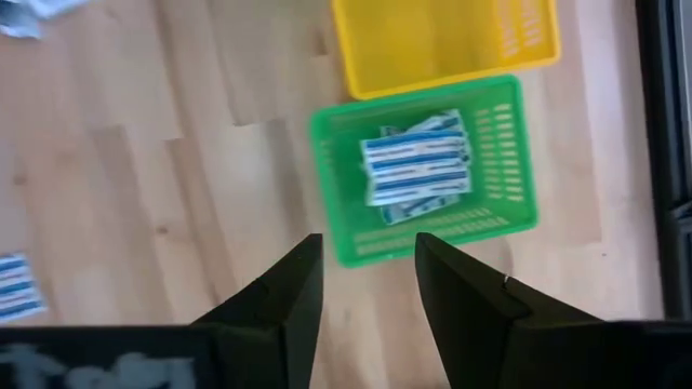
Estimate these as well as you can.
[request] Which direction in the camera image, right or left, would you advise sending the gripper so it ends up nearer the white blue-striped packet at (23, 304)?
[reply] Left.
[request] If this image were spun half a turn, would the gripper appear left of the white blue-striped packet at (23, 304)?
[reply] Yes.
